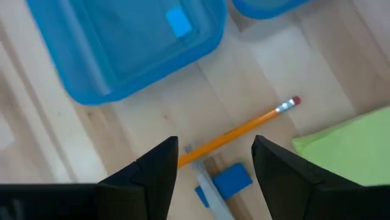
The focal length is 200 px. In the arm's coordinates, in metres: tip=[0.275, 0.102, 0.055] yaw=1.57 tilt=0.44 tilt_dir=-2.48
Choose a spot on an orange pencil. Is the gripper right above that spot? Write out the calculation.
Orange pencil: at (237, 132)
Going straight down, the gripper lands at: (228, 132)
Gap right in the picture: about 0.008 m
Gap up in the picture: about 0.000 m
Picture right, in the arm's axes = (cos(yaw), sin(yaw)) = (cos(1.57), sin(1.57)) = (0.001, 1.000)
Picture up, in the arm's axes = (-sin(yaw), cos(yaw)) = (-1.000, 0.001)
Move = gap right * picture right + gap up * picture up = 0.008 * (0.001, 1.000) + 0.000 * (-1.000, 0.001) = (0.000, 0.008) m
Target = tip + move = (0.275, 0.102) + (0.000, 0.008) = (0.275, 0.110) m
Distance to move = sqrt(0.000^2 + 0.008^2) = 0.008 m
Lined up (within 0.02 m)? 0.008 < 0.02, so yes
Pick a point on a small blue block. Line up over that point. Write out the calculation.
Small blue block: at (227, 182)
Going straight down, the gripper lands at: (228, 132)
Gap right in the picture: about -0.001 m
Gap up in the picture: about -0.042 m
Picture right, in the arm's axes = (cos(yaw), sin(yaw)) = (cos(1.57), sin(1.57)) = (0.001, 1.000)
Picture up, in the arm's axes = (-sin(yaw), cos(yaw)) = (-1.000, 0.001)
Move = gap right * picture right + gap up * picture up = -0.001 * (0.001, 1.000) + (-0.042) * (-1.000, 0.001) = (0.042, -0.001) m
Target = tip + move = (0.275, 0.102) + (0.042, -0.001) = (0.317, 0.101) m
Distance to move = sqrt(0.042^2 + (-0.001)^2) = 0.042 m
Already lined up (within 0.02 m)? 0.042 >= 0.02, so no
